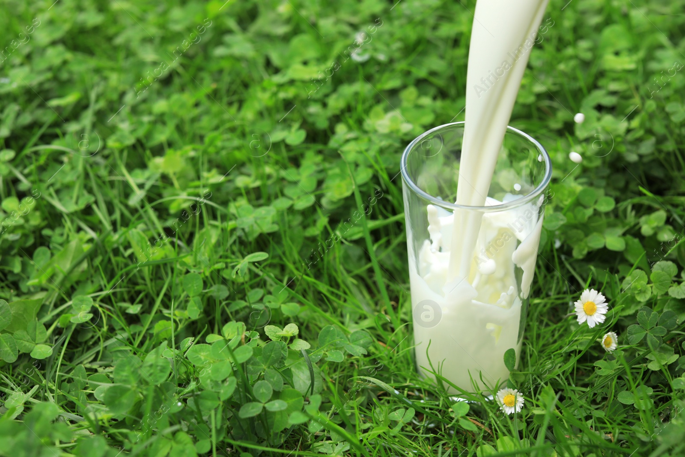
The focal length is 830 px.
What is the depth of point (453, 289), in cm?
43.6
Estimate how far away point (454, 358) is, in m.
0.462
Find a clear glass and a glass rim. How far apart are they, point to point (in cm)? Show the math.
Clear glass: pixel (489, 261), depth ≈ 43.2 cm
Glass rim: pixel (477, 208), depth ≈ 40.0 cm
Gap across the image ≈ 3.0 cm
Depth gap = 43.2 − 40.0 = 3.2 cm
Total distance = √(gap across the image² + depth gap²) = √(3.0² + 3.2²) = 4.4 cm
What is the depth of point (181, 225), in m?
0.565
